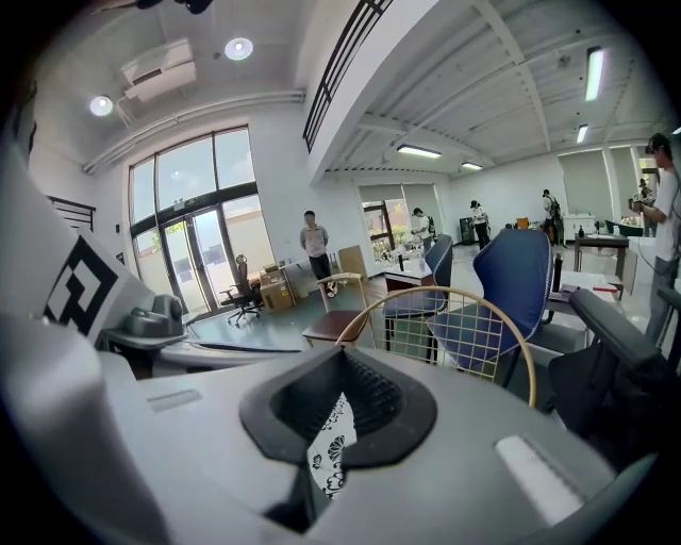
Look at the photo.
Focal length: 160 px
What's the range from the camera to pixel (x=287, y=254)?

3.32 metres

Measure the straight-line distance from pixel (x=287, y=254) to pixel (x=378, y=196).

2.95 metres

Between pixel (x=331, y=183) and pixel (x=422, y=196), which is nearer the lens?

Pixel (x=331, y=183)

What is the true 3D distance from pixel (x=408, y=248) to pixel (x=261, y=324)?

4.21 metres

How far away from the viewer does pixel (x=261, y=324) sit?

2.27 metres

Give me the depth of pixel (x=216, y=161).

2.67 metres

